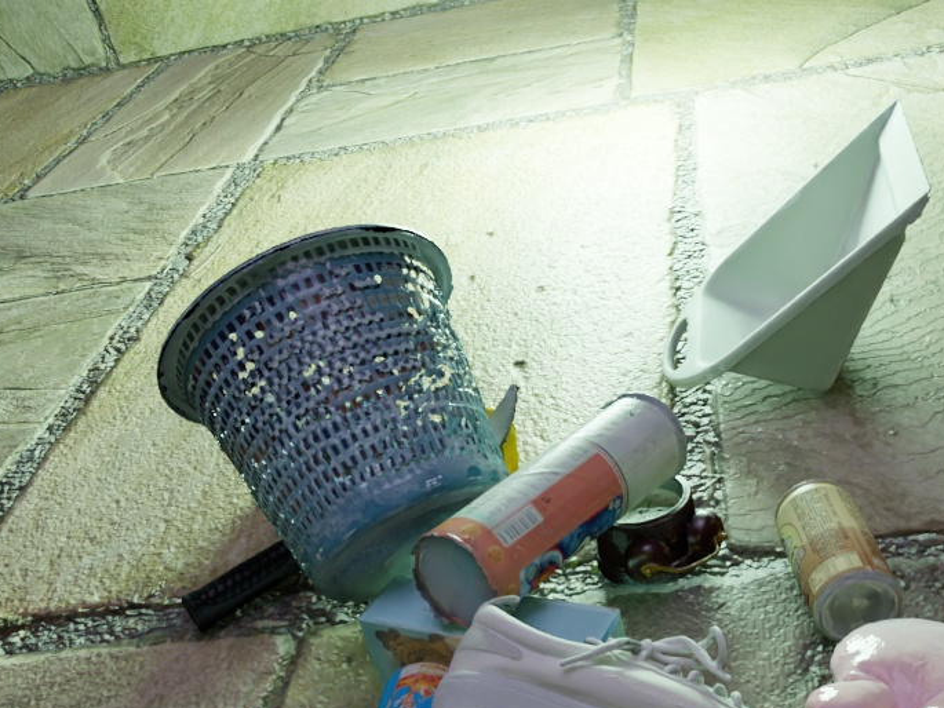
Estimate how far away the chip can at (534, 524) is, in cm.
82.7
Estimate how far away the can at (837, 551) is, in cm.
84.5
